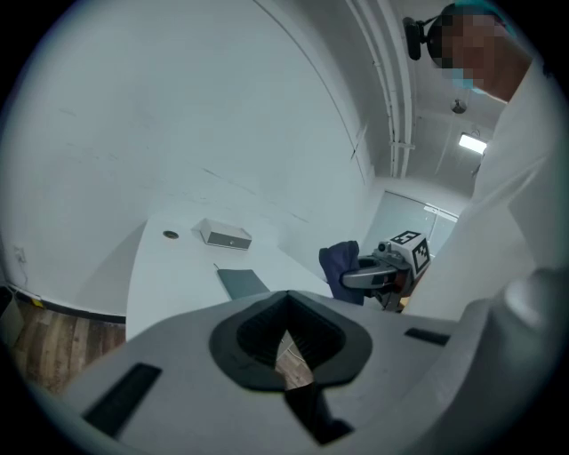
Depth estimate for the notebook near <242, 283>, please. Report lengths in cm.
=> About 40.8 centimetres
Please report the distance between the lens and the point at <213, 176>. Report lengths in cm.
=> About 60.3 centimetres
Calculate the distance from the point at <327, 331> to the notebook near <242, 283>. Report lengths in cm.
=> About 40.7 centimetres
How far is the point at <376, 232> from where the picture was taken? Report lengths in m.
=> About 2.300 metres
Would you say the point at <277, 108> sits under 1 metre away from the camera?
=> Yes
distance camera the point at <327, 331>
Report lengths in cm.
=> About 6.0 centimetres
